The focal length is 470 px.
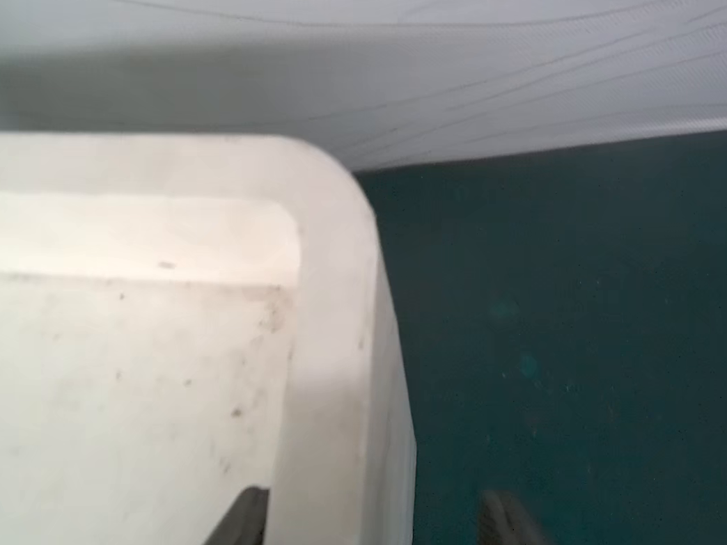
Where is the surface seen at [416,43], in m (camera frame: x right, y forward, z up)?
(0.039, 0.342, 0.158)

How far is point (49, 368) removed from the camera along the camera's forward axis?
125mm

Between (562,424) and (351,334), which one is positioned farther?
(562,424)

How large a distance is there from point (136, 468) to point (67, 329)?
1.63 inches

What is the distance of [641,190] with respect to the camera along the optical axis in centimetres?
41.1

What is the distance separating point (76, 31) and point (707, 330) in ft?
1.668

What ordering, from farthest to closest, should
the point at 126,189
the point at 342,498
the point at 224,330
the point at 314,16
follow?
1. the point at 314,16
2. the point at 224,330
3. the point at 126,189
4. the point at 342,498

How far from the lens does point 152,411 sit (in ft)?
0.391

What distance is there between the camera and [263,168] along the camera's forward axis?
96 mm

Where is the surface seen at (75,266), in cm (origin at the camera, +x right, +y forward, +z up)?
(-7.9, 12.8, 0.2)

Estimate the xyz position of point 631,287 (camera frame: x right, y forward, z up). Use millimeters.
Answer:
(212, 375, -11)

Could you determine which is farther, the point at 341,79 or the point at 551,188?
the point at 551,188

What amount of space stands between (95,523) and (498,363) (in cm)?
29.7

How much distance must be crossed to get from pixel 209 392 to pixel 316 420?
0.164 feet

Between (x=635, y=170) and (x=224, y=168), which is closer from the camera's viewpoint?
(x=224, y=168)

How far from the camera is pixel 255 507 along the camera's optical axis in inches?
3.50

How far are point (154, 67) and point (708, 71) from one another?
1.408 feet

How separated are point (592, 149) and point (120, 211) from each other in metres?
0.433

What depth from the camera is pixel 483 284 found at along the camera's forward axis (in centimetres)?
38.6

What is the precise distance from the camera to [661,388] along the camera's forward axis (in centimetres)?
34.1

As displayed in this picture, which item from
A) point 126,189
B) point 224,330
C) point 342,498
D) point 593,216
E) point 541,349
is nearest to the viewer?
point 342,498

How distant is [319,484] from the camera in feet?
0.256

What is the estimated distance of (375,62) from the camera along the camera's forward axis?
35.5cm
